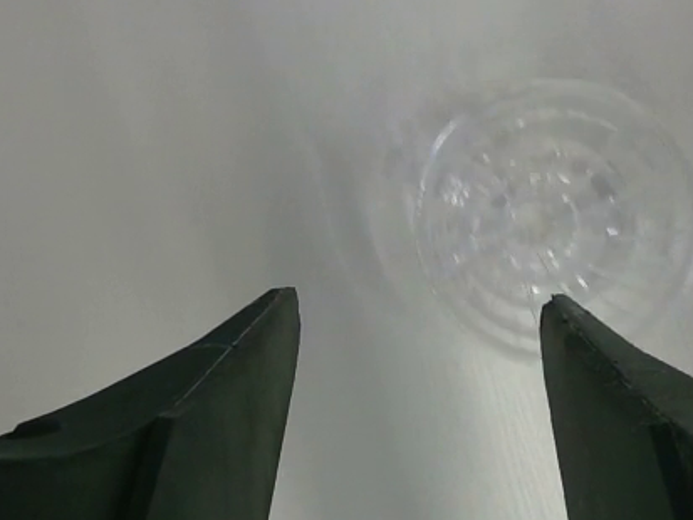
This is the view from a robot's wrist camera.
Estimate the distance from the camera to point x=507, y=151.
(A) 889 millimetres (B) 314 millimetres (C) 1497 millimetres (D) 529 millimetres
(B)
Tell me the distance from the camera to the white table located at x=84, y=109.
(A) 710 millimetres (B) 349 millimetres (C) 497 millimetres
(B)
Along the viewing direction, how far away is point x=594, y=126?
(A) 307 millimetres (B) 157 millimetres
(A)
